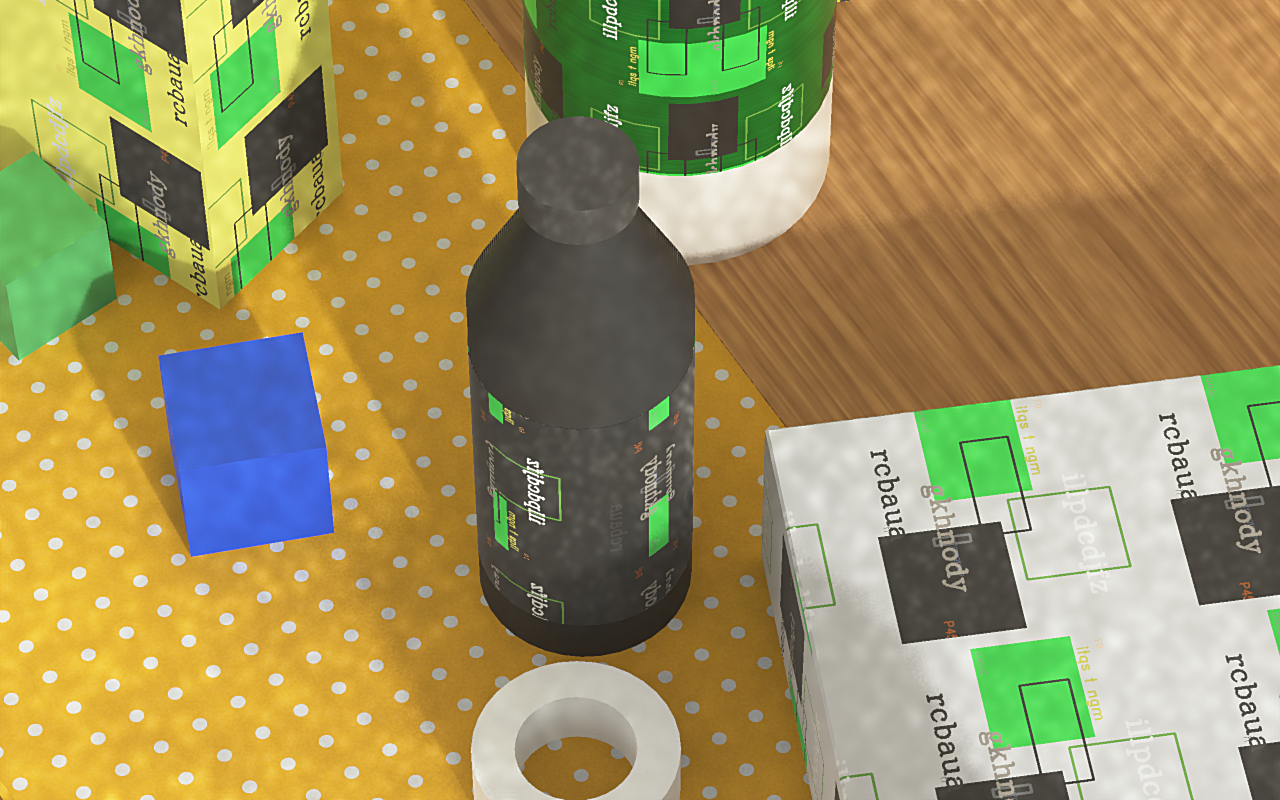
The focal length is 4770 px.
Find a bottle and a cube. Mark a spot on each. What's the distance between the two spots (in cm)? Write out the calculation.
Bottle: at (582, 401), depth ≈ 119.1 cm
Cube: at (48, 257), depth ≈ 132.1 cm
Difference in the image plane ≈ 15.5 cm
Depth difference = 132.1 - 119.1 = 13.0 cm
Straight-line distance = sqrt(difference in the image plane^2 + depth difference^2) = sqrt(15.5^2 + 13.0^2) = 20.2 cm
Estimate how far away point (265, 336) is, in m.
1.348
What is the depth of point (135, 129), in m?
1.313
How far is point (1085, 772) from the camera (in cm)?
119.0
